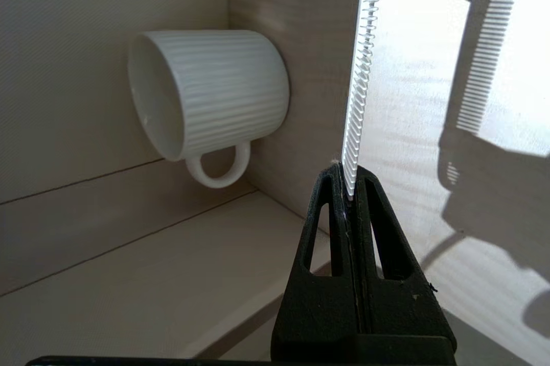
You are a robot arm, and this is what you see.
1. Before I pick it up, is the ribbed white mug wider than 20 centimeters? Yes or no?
no
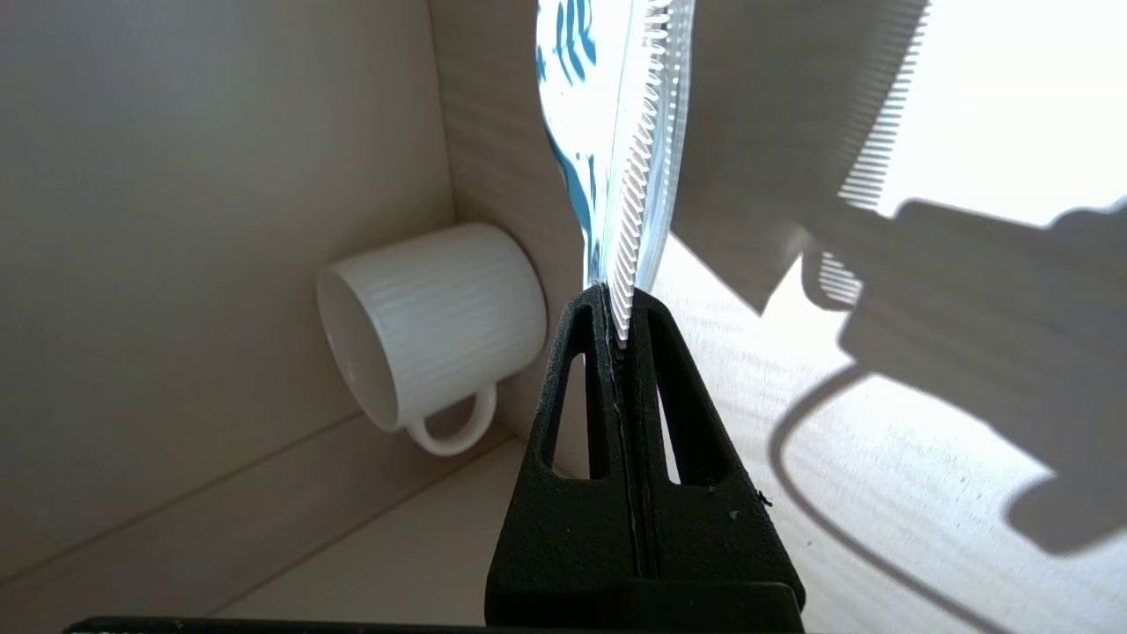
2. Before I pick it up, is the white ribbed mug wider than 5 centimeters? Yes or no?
yes
